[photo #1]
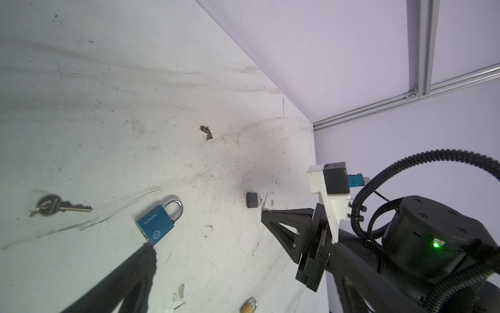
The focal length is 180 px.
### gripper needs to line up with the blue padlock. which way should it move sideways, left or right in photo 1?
left

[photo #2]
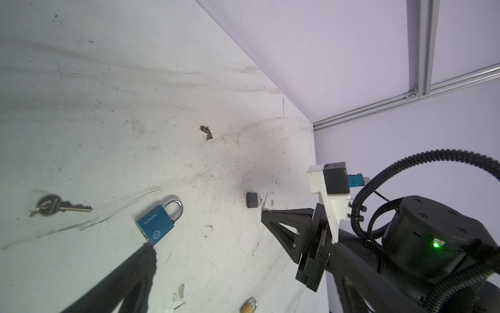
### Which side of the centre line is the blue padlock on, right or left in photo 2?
left

